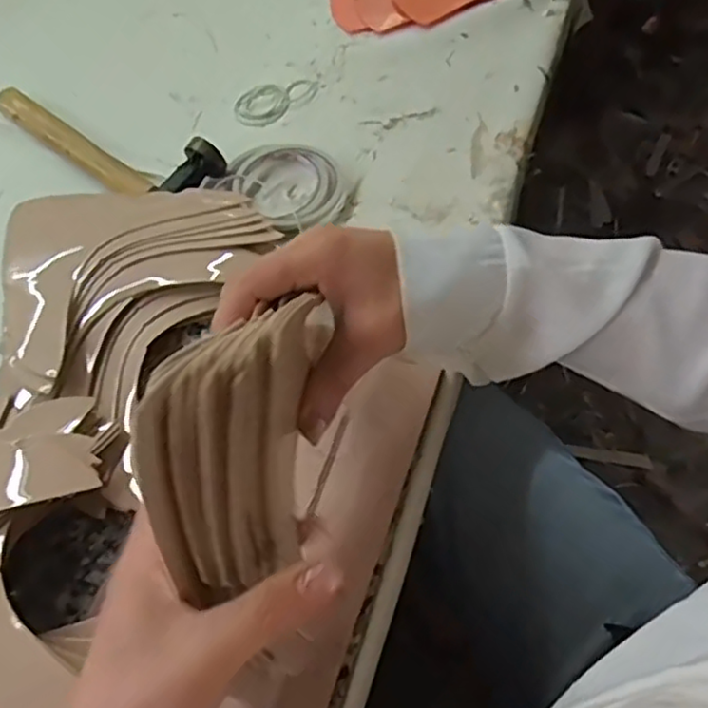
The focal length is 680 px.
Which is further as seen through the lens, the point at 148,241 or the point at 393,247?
the point at 148,241

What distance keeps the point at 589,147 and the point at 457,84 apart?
100.5 centimetres

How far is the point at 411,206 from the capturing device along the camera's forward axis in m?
0.55

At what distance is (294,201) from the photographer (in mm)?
563

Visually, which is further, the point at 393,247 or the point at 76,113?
the point at 76,113

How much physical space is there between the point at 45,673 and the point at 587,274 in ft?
1.07

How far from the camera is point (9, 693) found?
0.32 m

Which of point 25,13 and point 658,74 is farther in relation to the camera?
point 658,74

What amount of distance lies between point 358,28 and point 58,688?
0.61 meters

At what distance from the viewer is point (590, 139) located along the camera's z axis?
4.946 feet

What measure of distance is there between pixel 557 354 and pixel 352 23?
1.521 ft

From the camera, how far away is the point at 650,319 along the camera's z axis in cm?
33.9

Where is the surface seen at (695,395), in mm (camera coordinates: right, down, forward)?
(175, 21, 346)

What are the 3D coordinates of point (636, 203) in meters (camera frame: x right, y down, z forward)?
(0.604, -0.321, 1.445)

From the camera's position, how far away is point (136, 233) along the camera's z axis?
494 mm

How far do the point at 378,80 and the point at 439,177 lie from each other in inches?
5.23

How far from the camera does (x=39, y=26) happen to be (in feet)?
2.30

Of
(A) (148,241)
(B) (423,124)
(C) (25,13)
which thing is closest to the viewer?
(A) (148,241)

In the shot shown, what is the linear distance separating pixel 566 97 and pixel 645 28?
0.38 m

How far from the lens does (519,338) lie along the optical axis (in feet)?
1.19

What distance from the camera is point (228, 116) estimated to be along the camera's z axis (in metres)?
0.62

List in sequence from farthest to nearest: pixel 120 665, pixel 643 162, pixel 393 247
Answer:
pixel 643 162
pixel 393 247
pixel 120 665

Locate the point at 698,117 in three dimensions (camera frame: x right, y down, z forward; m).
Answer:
(0.769, -0.529, 1.509)
